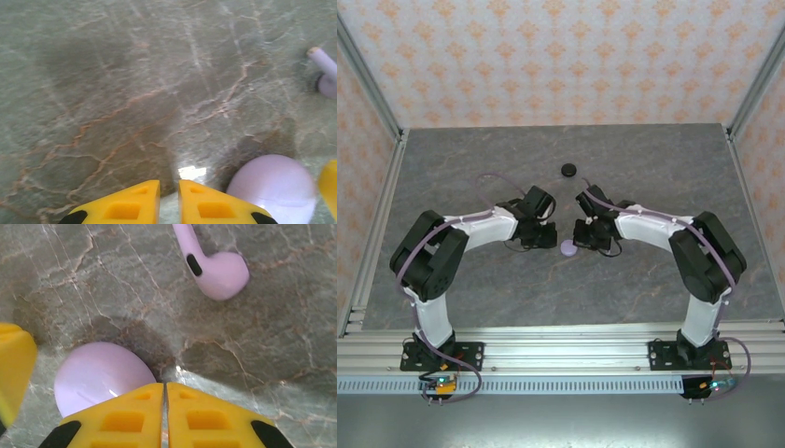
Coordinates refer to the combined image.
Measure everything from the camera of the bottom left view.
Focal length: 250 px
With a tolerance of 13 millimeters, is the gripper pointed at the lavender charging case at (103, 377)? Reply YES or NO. NO
